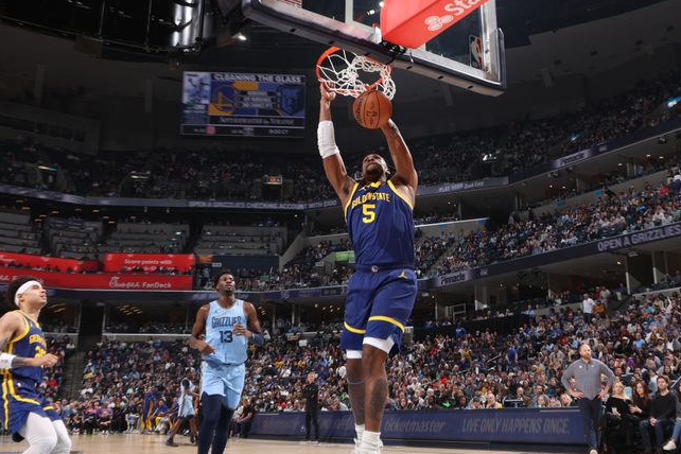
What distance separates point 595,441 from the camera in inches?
386

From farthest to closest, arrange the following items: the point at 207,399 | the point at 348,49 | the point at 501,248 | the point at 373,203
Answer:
the point at 501,248
the point at 348,49
the point at 207,399
the point at 373,203

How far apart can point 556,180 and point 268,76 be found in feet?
58.0

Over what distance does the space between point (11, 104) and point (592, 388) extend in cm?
4262

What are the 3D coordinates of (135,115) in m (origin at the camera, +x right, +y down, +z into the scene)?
(-14.76, -8.04, 44.75)

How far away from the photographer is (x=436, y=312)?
119 feet

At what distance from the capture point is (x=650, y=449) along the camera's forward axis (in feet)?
34.7

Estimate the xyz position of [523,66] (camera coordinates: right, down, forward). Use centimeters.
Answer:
(1111, -975, 3727)

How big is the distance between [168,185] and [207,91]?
790 centimetres

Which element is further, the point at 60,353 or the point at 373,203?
the point at 60,353

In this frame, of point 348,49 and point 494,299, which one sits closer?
point 348,49

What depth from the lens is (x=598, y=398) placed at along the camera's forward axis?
10001mm

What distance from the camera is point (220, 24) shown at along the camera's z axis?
13.1 m

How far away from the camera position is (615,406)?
36.5 feet

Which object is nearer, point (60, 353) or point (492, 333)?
point (492, 333)

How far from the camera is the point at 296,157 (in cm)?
4435

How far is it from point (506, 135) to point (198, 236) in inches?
830

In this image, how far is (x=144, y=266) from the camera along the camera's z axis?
120 feet

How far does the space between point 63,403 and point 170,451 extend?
1911 centimetres

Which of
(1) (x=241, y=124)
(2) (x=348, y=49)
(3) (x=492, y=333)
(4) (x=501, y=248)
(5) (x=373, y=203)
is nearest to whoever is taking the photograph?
(5) (x=373, y=203)

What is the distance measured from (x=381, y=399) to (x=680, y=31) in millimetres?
36050

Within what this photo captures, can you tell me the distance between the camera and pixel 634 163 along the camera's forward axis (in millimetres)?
31273

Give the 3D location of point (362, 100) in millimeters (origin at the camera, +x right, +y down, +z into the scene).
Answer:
(170, -985, 4797)
